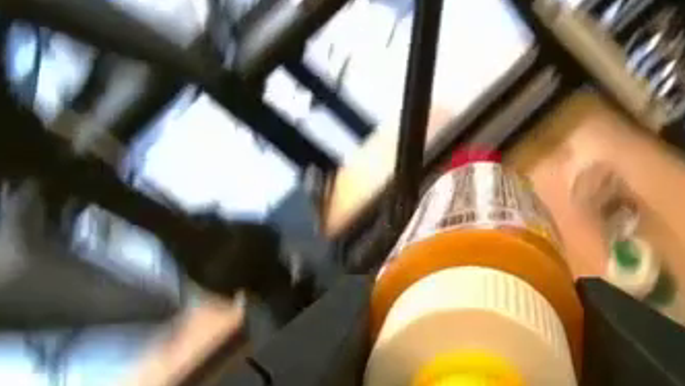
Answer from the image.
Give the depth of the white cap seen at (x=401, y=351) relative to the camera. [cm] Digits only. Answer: 8.3
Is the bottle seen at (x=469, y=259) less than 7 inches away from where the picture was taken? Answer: Yes
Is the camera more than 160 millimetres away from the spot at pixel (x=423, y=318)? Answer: No
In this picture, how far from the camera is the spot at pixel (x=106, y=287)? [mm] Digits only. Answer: 174
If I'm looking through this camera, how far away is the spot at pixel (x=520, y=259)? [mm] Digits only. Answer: 95
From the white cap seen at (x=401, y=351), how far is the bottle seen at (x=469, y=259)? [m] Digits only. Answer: 0.021
